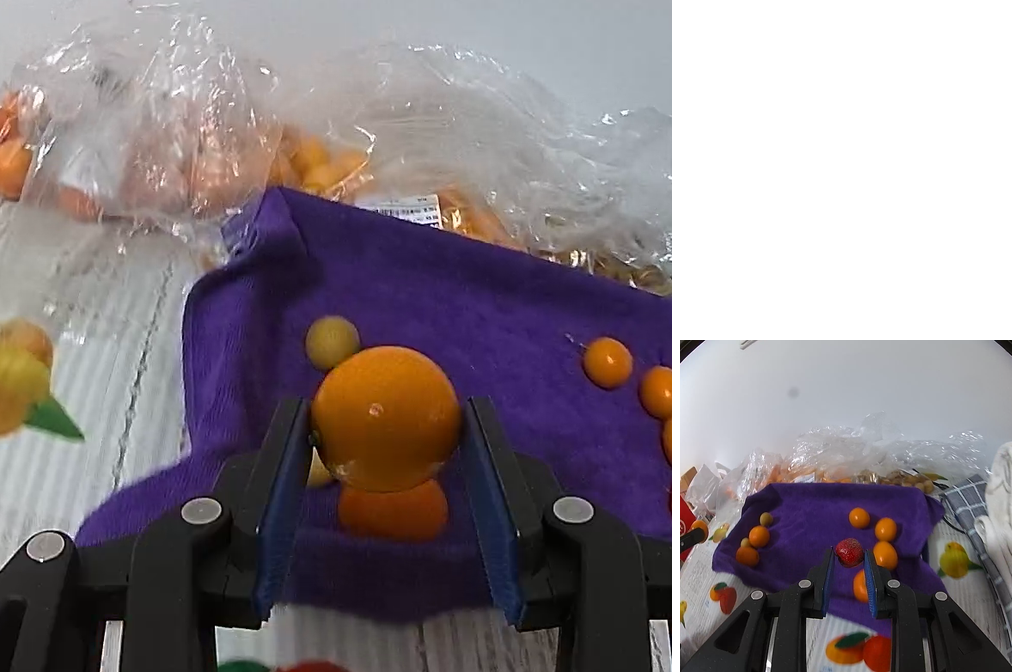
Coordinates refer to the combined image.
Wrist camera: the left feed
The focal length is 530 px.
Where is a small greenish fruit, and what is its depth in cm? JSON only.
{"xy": [333, 341], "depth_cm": 24.7}
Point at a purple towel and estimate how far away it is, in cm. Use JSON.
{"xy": [479, 315], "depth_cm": 33.6}
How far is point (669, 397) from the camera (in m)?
0.303
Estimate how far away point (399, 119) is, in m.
0.339
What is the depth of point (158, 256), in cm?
28.0
